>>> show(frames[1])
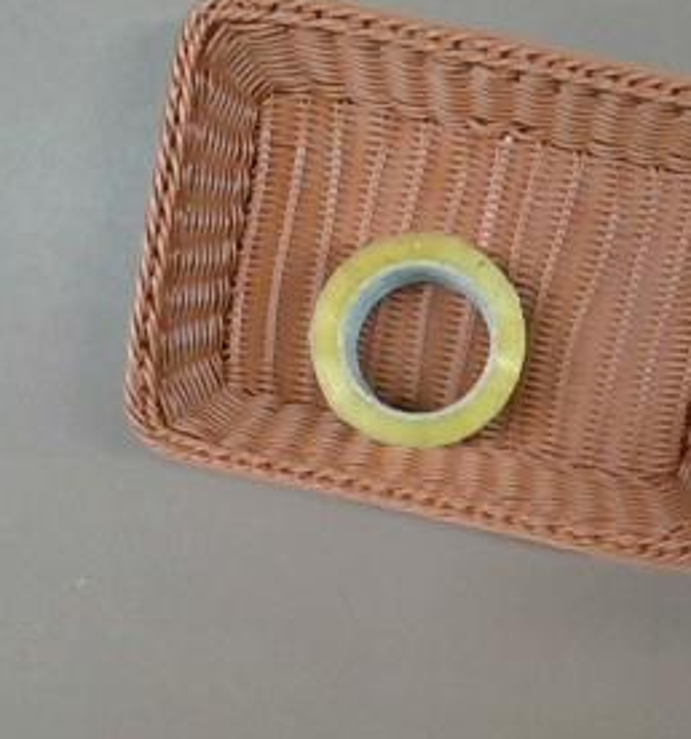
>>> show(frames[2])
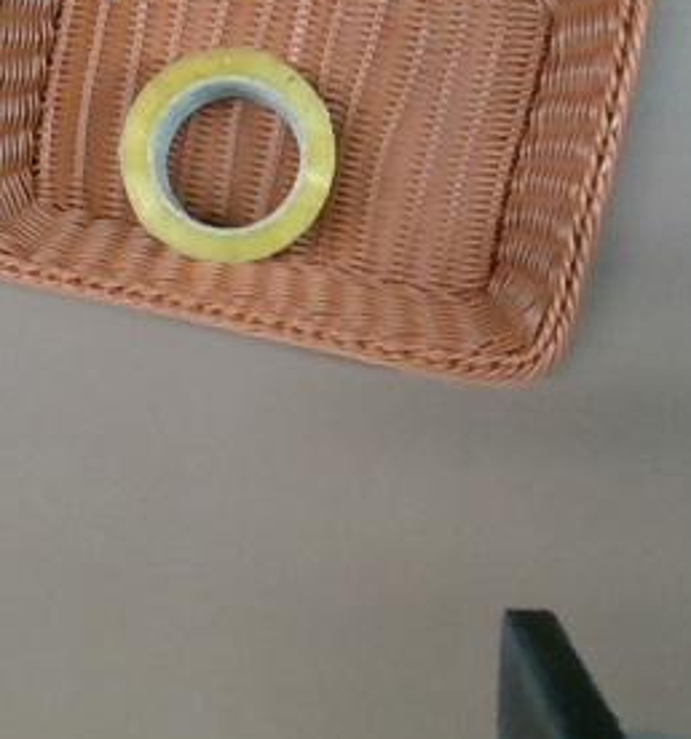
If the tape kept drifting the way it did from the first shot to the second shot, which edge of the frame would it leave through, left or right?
Left
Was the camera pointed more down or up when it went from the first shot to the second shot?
Down
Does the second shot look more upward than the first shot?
No
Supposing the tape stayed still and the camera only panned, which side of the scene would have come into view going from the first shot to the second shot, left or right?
Right
